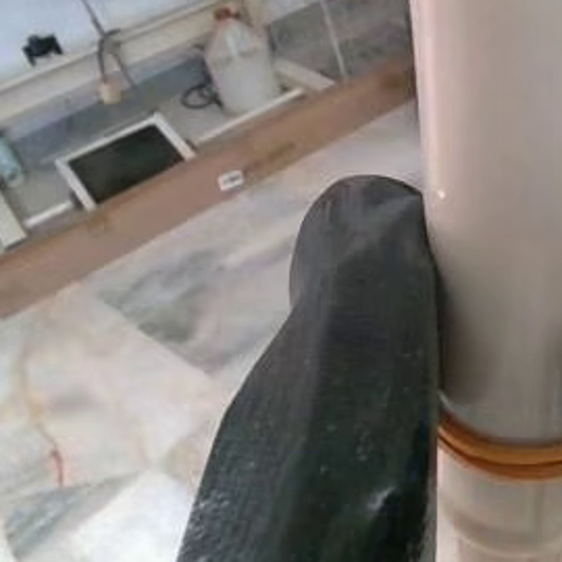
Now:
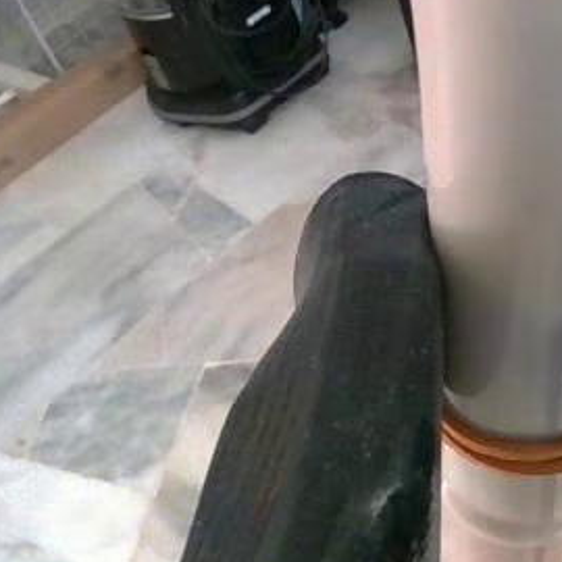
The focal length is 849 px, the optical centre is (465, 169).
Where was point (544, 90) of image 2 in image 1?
moved
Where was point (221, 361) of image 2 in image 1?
hidden
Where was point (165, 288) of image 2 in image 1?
hidden
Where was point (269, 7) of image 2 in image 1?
hidden
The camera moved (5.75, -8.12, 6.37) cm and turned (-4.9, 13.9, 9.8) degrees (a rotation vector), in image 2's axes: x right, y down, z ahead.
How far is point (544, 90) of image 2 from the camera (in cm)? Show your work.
Match in image 1: it moved, so can't triangulate
Estimated depth ≈ 6.7 cm
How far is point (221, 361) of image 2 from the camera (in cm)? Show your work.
Match in image 1: hidden, so can't triangulate
Estimated depth ≈ 114.5 cm
